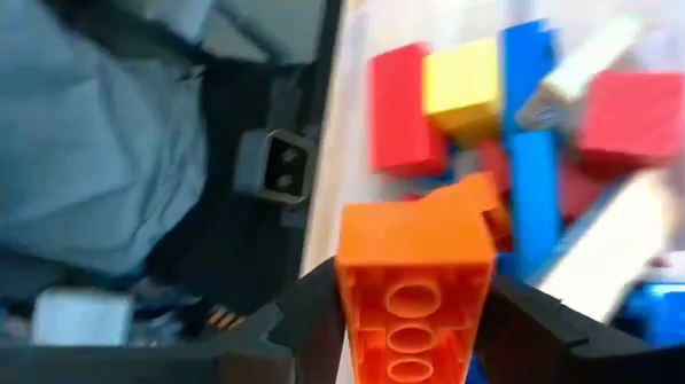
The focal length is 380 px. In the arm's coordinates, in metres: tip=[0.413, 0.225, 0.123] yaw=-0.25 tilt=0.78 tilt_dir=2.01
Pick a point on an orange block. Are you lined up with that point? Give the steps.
Orange block: at (415, 285)
Going straight down, the gripper lands at: (504, 281)
Gap right in the image ≈ 0.015 m (measured parallel to the ground, though from here the point appears left of the landing spot)
Gap up in the image ≈ -0.005 m
Image right, in the arm's axes = (cos(yaw), sin(yaw)) = (cos(-0.25), sin(-0.25)) = (0.969, -0.247)
Image up, in the arm's axes = (-sin(yaw), cos(yaw)) = (0.247, 0.969)
Move = gap right × image right + gap up × image up = 0.015 × (0.969, -0.247) + (-0.005) × (0.247, 0.969) = (0.013, -0.009) m
New position = tip + move = (0.413, 0.225) + (0.013, -0.009) = (0.426, 0.216) m
Distance to move = √(0.013² + (-0.009)²) = 0.016 m
Lined up (within 0.02 m)? 0.016 < 0.02, so yes
